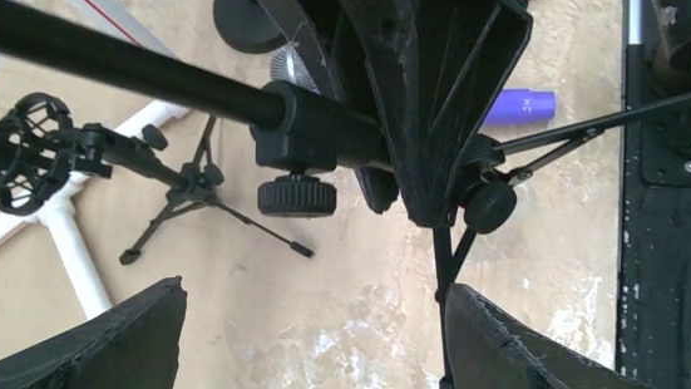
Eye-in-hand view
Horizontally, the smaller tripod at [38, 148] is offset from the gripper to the left.
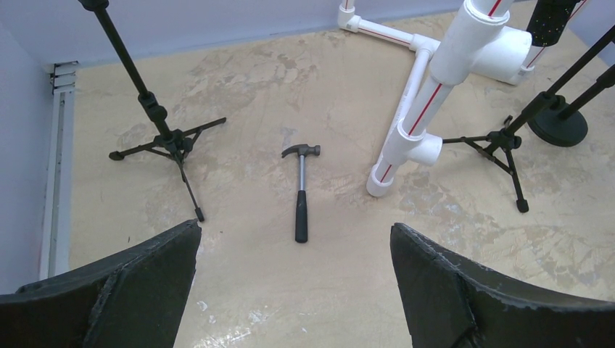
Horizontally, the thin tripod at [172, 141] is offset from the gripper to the left.
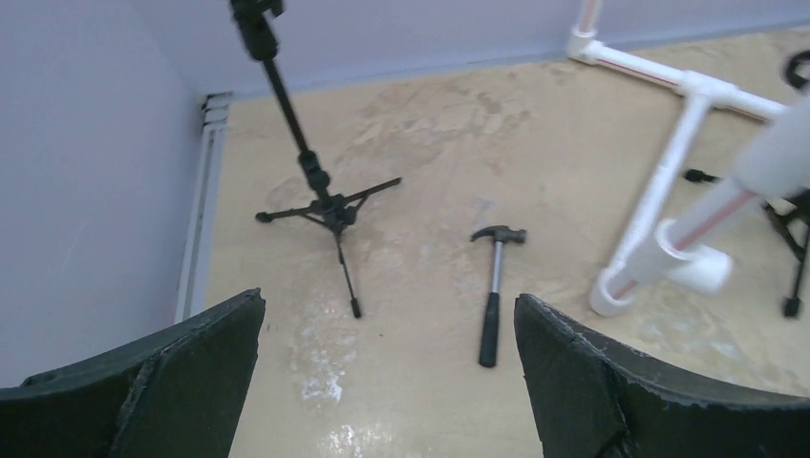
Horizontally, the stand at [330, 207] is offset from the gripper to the left.
